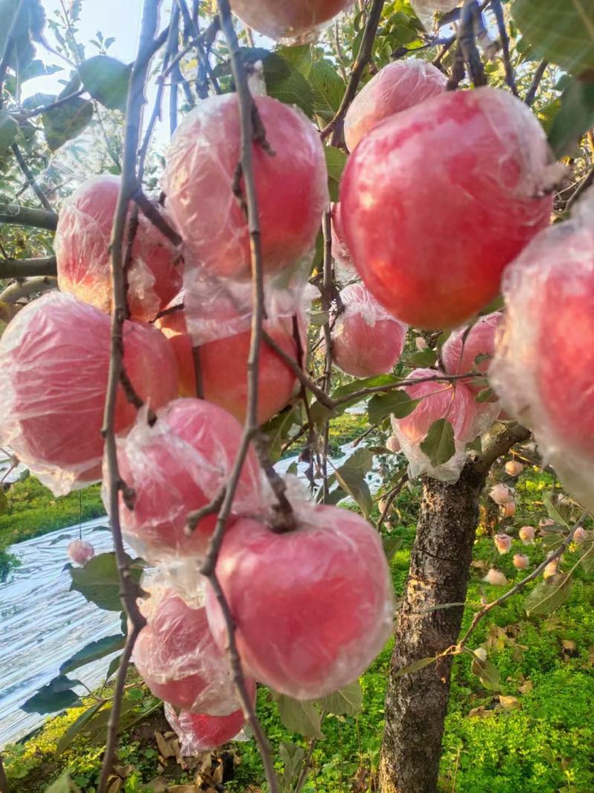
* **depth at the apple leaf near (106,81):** 61.0 cm.
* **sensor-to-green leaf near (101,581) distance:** 74.4 cm.
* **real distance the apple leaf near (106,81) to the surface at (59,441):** 25.5 cm.
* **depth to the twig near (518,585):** 117.0 cm.
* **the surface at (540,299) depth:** 40.8 cm.
